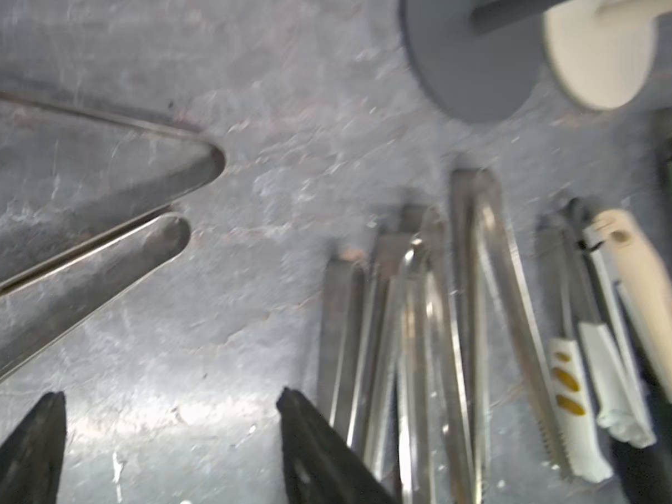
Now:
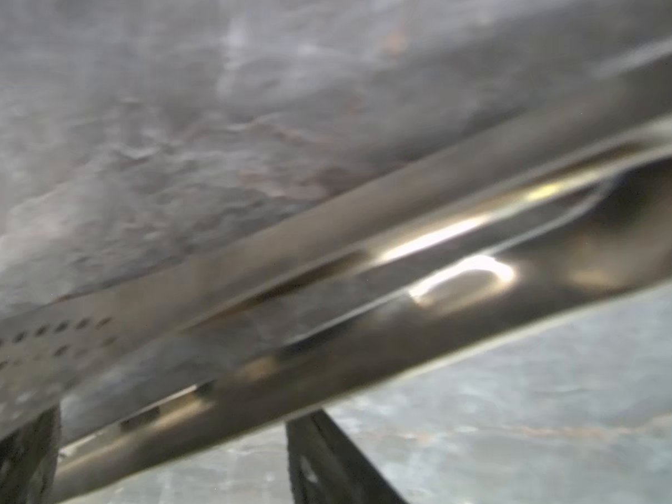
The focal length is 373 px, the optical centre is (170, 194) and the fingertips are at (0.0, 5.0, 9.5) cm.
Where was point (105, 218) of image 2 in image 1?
[0, 246]
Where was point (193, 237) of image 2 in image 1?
[38, 255]
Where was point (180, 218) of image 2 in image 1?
[32, 247]
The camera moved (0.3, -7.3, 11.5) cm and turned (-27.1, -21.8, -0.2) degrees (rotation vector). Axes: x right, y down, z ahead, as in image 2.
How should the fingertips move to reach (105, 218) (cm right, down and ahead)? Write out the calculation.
Same point in image 1: (0, 246)
Lens distortion: small
With the camera's turn undone = (0, 246) rotated by (27.1, 21.8, 0.2) degrees = (151, 65)
Shift in y = 65 - 218 = -153 px
Pixels from centre = 65 - 194 = -129 px
Depth = (focal length * move down - pixels from centre * move ahead) / shift = (373 * (-7.3) - (-129) * 11.5) / (-153) = (-2722.9 - (-1483.5)) / (-153) = -1239.4 / (-153) = 8.1 cm
Right of the camera = (x - centre x) * depth / focal length = (105 - 170) * 8.1 / 373 = -1.4 cm
Down from the camera = (y - centre y) * depth / focal length = (218 - 194) * 8.1 / 373 = 0.5 cm
From the fingertips = (right, down, depth) - fingertips = (-1.4, 0.5, 8.1) - (0.0, 5.0, 9.5) = (-1.4, -4.5, -1.4) cm
Would closing now pinch that exact spot? no
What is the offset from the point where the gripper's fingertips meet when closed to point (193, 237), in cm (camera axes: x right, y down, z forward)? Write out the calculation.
Same point in image 1: (38, 255)
Lens distortion: small
With the camera's turn undone = (38, 255) rotated by (27.1, 21.8, 0.2) degrees = (186, 73)
Shift in y = 73 - 237 = -164 px
Pixels from centre = 73 - 194 = -121 px
Depth = (focal length * move down - pixels from centre * move ahead) / shift = (373 * (-7.3) - (-121) * 11.5) / (-164) = (-2722.9 - (-1391.5)) / (-164) = -1331.4 / (-164) = 8.1 cm
Right of the camera = (x - centre x) * depth / focal length = (193 - 170) * 8.1 / 373 = 0.5 cm
Down from the camera = (y - centre y) * depth / focal length = (237 - 194) * 8.1 / 373 = 0.9 cm
From the fingertips = (right, down, depth) - fingertips = (0.5, 0.9, 8.1) - (0.0, 5.0, 9.5) = (0.5, -4.1, -1.4) cm
Would closing now pinch that exact spot? no
